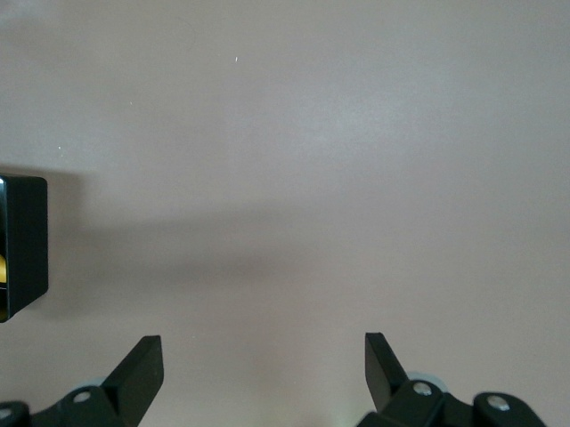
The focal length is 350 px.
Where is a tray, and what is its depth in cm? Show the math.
Pixel: (22, 245)
Endpoints: (24, 176), (24, 307)
Size in pixels = 307 - 176 = 131 px
Real size ≈ 22.3 cm
Distance = focal length · real size / size in pixels = 350 · 22.3 / 131 = 59.6 cm
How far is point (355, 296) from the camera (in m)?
0.641
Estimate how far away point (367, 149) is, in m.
0.601
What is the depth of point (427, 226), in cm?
61.7
